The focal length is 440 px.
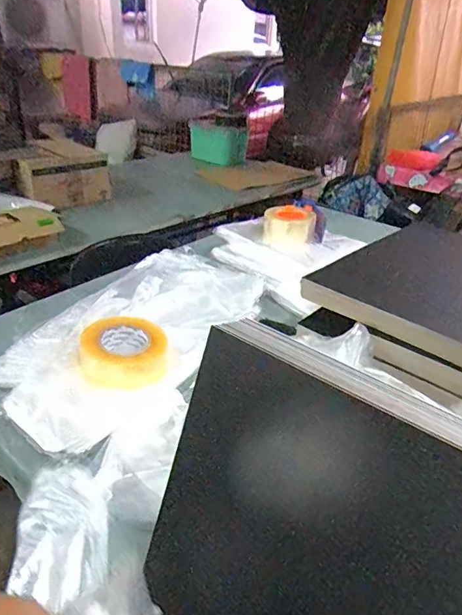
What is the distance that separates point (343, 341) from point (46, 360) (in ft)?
1.528

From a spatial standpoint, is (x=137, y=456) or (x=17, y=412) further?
(x=17, y=412)

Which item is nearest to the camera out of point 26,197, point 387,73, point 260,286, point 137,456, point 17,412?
point 137,456

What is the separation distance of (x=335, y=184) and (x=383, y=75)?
56.5 cm

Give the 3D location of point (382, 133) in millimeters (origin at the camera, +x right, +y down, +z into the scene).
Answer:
(774, -886, 2275)

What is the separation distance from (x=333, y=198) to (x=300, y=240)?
1.496 metres

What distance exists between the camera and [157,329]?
730 mm

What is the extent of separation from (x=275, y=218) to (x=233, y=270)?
0.173 metres

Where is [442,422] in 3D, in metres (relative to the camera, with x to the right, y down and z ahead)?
(0.133, 0.072, 0.281)

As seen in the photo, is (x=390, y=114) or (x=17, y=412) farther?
(x=390, y=114)

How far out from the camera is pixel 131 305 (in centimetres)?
83.5

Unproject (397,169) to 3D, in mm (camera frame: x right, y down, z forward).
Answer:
(844, -704, 2269)

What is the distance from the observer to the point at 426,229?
1757 mm

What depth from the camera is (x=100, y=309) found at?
0.809 meters

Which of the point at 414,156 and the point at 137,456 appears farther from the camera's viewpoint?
the point at 414,156

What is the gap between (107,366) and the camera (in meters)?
0.703

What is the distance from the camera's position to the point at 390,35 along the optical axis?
2131mm

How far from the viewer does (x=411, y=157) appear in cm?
223.9

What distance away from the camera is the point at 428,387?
22.68 inches

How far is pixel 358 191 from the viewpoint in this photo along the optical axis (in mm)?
2303

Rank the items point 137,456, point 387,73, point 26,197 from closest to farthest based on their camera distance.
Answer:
point 137,456, point 26,197, point 387,73

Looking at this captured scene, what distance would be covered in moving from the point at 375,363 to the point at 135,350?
0.372 m

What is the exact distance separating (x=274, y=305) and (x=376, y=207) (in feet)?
5.101
